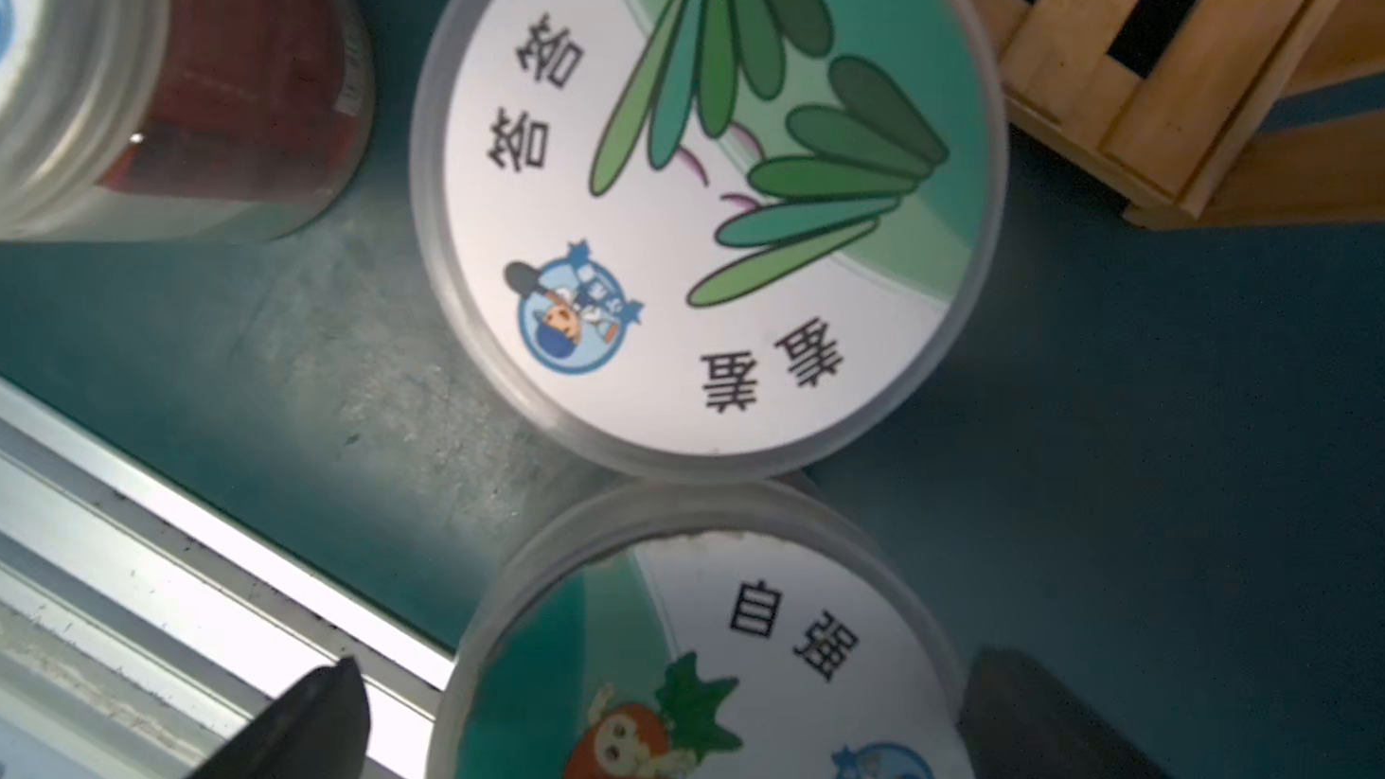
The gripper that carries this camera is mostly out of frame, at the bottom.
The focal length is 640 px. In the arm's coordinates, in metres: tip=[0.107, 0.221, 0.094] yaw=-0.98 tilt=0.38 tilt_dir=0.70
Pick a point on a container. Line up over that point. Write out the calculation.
Container: at (722, 755)
Spot straight below the gripper: (653, 708)
Offset right in the picture: about 0.010 m
Offset up in the picture: about -0.004 m
Picture right, in the arm's axes = (cos(yaw), sin(yaw)) = (cos(-0.98), sin(-0.98)) = (0.557, -0.830)
Picture up, in the arm's axes = (-sin(yaw), cos(yaw)) = (0.830, 0.557)
Move = offset right * picture right + offset up * picture up = 0.010 * (0.557, -0.830) + (-0.004) * (0.830, 0.557) = (0.002, -0.011) m
Target = tip + move = (0.107, 0.221) + (0.002, -0.011) = (0.109, 0.210) m
Length of the move = sqrt(0.002^2 + (-0.011)^2) = 0.011 m
Already lined up (within 0.02 m)? 0.011 < 0.02, so yes
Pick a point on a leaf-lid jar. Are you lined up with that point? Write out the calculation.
Leaf-lid jar: at (708, 154)
Spot straight below the gripper: (653, 708)
Offset right in the picture: about 0.007 m
Offset up in the picture: about 0.076 m
Picture right, in the arm's axes = (cos(yaw), sin(yaw)) = (cos(-0.98), sin(-0.98)) = (0.557, -0.830)
Picture up, in the arm's axes = (-sin(yaw), cos(yaw)) = (0.830, 0.557)
Move = offset right * picture right + offset up * picture up = 0.007 * (0.557, -0.830) + 0.076 * (0.830, 0.557) = (0.067, 0.037) m
Target = tip + move = (0.107, 0.221) + (0.067, 0.037) = (0.174, 0.258) m
Length of the move = sqrt(0.067^2 + 0.037^2) = 0.077 m
Lined up (within 0.02 m)? 0.077 >= 0.02, so no
